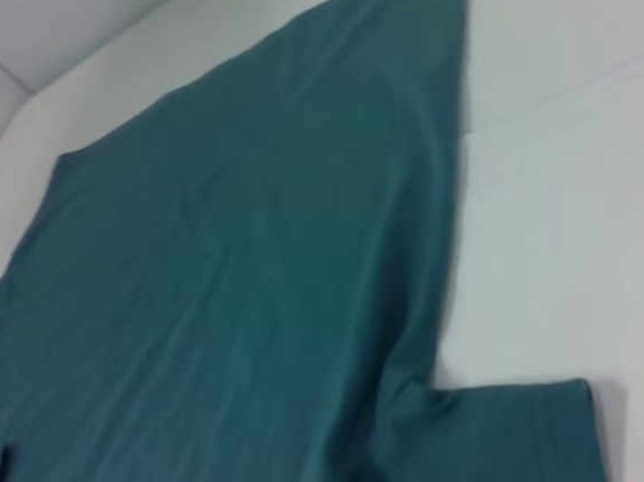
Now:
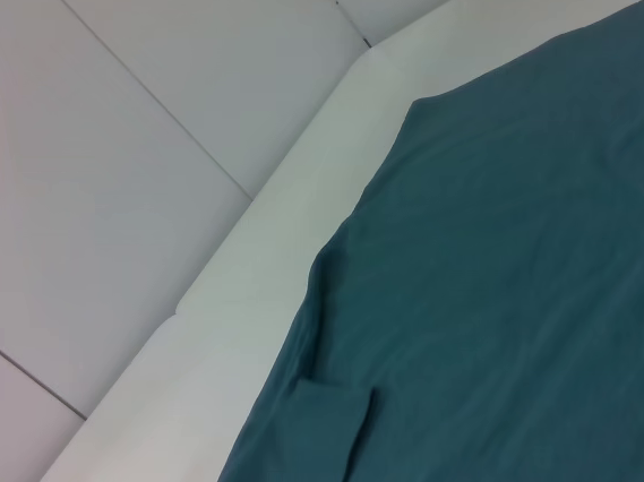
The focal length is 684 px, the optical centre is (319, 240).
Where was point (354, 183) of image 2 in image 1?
[9, 243]
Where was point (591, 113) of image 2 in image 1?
[182, 166]
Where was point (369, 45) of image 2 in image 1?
[31, 94]
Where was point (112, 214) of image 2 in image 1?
out of view
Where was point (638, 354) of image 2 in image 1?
[187, 371]
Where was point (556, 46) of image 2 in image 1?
[166, 103]
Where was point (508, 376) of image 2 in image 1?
[106, 409]
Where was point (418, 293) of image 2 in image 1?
[50, 347]
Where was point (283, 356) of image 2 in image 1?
out of view
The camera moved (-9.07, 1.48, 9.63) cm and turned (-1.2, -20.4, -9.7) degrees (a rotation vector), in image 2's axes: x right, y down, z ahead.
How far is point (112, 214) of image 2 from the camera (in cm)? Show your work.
In image 1: out of view, so can't triangulate
Depth ~ 88.5 cm
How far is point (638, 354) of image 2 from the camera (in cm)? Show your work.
In image 1: (187, 371)
Lens distortion: small
Corrected for the turn = (187, 371) rotated by (1.2, 20.4, 9.7) degrees = (413, 352)
Parallax in x = 413 - 638 = -225 px
Pixels from centre = 413 - 319 = 94 px
Depth = (focal length * move right - pixels from centre * move ahead) / parallax = (684 * (-9.07) - 94 * 9.63) / (-225) = (-6203.88 - 905.22) / (-225) = -7109.1 / (-225) = 31.6 cm
